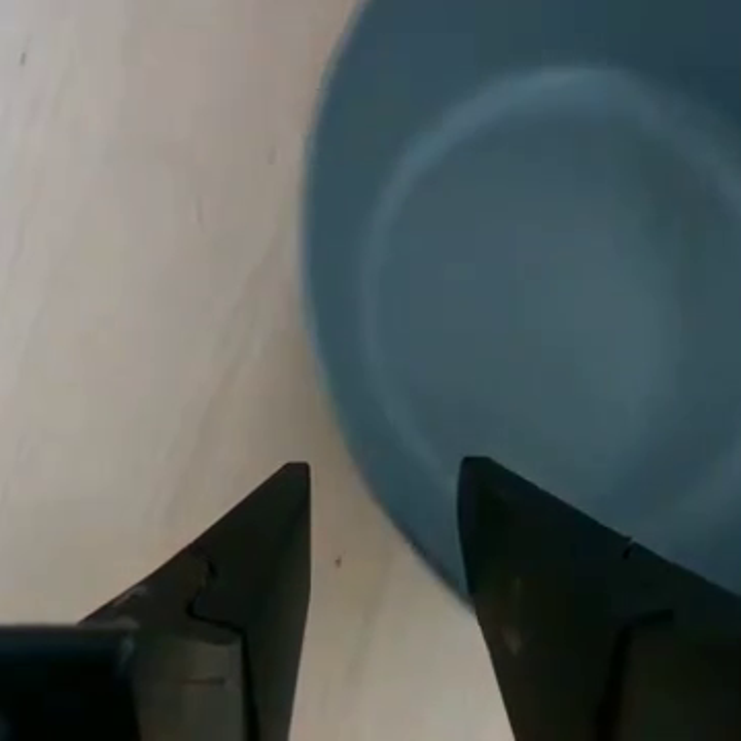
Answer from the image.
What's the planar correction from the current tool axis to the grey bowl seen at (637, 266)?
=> 7.1 centimeters right / 2.4 centimeters up
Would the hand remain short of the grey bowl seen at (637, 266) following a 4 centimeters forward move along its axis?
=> yes
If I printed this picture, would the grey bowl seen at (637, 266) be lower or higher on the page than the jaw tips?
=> higher
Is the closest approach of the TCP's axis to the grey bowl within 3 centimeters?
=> no
